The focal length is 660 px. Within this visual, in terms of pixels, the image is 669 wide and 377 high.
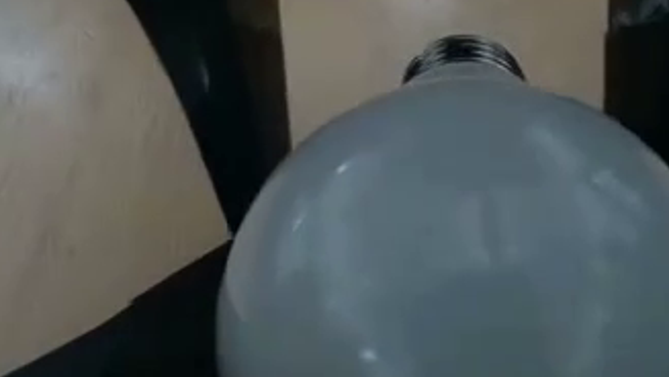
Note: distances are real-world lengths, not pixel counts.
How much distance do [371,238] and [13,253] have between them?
14.5 centimetres

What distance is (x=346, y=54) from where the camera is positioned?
0.675 feet

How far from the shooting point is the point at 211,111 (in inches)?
4.08

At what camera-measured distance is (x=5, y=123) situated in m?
0.227

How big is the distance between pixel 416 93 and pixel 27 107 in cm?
19.4

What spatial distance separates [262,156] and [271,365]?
0.150 feet

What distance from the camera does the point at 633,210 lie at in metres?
0.065

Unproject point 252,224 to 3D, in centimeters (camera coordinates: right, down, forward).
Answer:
(-0.9, 0.4, 7.7)

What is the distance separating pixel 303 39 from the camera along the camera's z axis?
0.711 ft

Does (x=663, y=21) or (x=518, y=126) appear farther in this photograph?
(x=663, y=21)

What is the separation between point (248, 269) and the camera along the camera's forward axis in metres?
0.074

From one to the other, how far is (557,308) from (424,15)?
0.165 m

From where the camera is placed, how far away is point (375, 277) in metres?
0.065

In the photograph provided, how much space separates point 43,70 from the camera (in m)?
0.247

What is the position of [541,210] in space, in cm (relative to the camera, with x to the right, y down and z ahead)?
(2.0, 0.2, 6.4)

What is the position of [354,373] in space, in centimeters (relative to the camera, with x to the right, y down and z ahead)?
(0.2, 1.7, 6.4)

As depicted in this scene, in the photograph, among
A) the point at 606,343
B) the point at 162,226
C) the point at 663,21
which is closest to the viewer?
the point at 606,343

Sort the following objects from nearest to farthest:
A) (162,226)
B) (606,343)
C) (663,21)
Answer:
(606,343) → (663,21) → (162,226)

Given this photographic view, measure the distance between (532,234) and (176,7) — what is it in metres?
0.060

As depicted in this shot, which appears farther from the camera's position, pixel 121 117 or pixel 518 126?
pixel 121 117

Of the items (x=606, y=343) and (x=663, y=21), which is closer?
(x=606, y=343)

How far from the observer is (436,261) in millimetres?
64

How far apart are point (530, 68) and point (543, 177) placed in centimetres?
12.6
